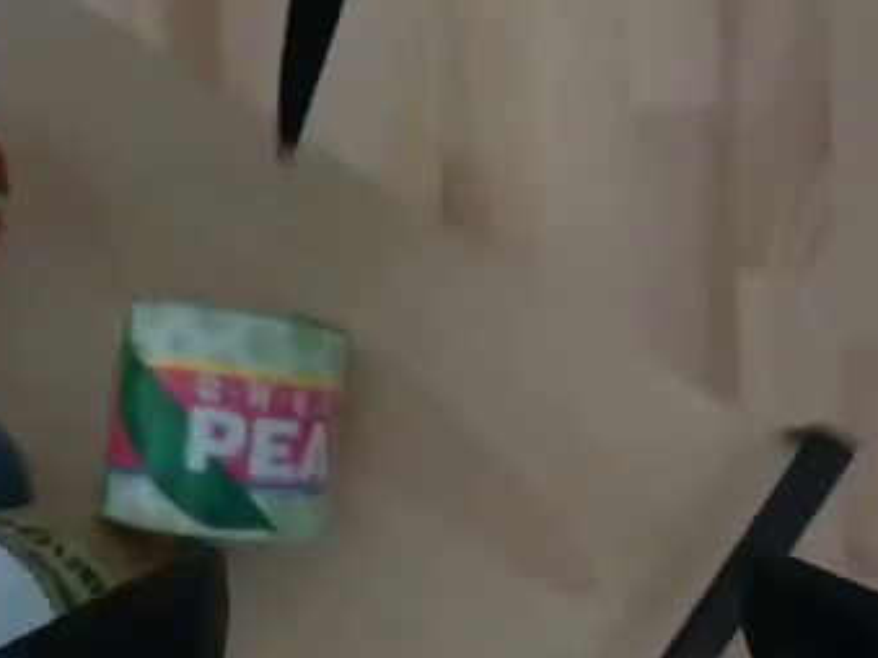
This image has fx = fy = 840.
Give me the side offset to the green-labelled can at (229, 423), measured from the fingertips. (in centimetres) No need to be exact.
left by 6cm
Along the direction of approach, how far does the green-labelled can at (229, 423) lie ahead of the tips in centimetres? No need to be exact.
10cm
